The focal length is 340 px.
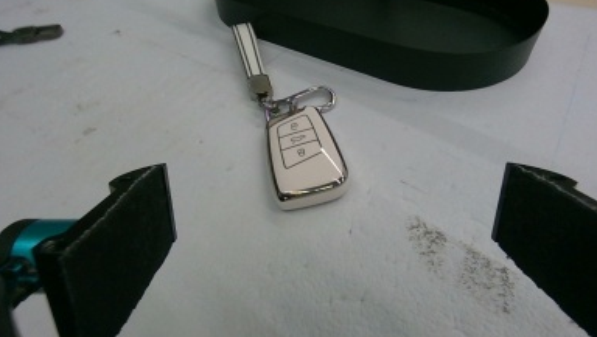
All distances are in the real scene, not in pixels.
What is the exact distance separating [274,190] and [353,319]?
7.0 centimetres

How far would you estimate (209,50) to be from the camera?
0.943ft

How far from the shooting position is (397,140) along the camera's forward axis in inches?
8.06

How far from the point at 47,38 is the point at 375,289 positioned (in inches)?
14.54

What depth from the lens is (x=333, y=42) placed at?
24.9 cm

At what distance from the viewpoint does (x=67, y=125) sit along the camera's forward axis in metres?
0.234

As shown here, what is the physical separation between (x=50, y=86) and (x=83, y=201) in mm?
140

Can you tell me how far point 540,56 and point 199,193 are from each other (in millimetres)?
264

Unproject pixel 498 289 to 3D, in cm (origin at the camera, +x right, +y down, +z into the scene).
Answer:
(8.5, 5.2, 14.5)

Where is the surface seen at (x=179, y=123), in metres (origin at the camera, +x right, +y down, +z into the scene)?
(-0.081, -0.031, 0.228)

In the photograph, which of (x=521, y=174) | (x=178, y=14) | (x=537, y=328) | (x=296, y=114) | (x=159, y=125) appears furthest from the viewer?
(x=178, y=14)

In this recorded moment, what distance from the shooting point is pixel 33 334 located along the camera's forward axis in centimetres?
14.0

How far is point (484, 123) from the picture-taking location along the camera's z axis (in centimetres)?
21.0

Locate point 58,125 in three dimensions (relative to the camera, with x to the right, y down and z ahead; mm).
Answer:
(-169, -31, 235)

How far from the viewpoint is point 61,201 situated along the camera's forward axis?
0.191 m

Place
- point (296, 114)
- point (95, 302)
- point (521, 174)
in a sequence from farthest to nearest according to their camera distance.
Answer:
point (296, 114) > point (521, 174) > point (95, 302)

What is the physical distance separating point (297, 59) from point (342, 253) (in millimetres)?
168

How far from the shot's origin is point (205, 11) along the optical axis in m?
0.337

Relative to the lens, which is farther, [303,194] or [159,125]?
[159,125]

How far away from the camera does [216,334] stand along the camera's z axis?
0.140 metres

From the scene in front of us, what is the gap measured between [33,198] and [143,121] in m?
0.078

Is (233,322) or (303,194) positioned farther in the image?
(303,194)
